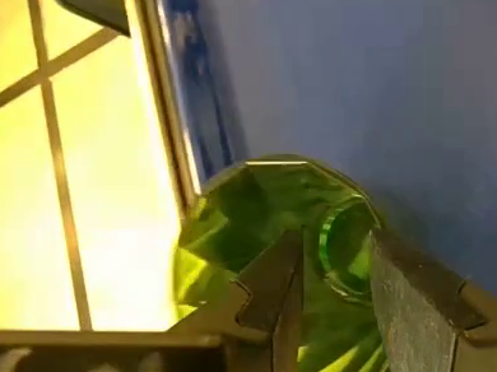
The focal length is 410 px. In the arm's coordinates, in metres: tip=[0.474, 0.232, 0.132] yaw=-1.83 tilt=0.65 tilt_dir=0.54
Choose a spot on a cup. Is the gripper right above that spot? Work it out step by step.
Cup: at (252, 214)
Spot straight below the gripper: (438, 229)
Error right in the picture ≈ -0.048 m
Error up in the picture ≈ 0.009 m
Picture right, in the arm's axes = (cos(yaw), sin(yaw)) = (cos(-1.83), sin(-1.83)) = (-0.256, -0.967)
Picture up, in the arm's axes = (-sin(yaw), cos(yaw)) = (0.967, -0.256)
Move = error right × picture right + error up × picture up = -0.048 × (-0.256, -0.967) + 0.009 × (0.967, -0.256) = (0.021, 0.044) m
New position = tip + move = (0.474, 0.232) + (0.021, 0.044) = (0.495, 0.276) m
Distance to move = √(0.021² + 0.044²) = 0.049 m
Lined up (within 0.02 m)? 0.049 ≥ 0.02, so no
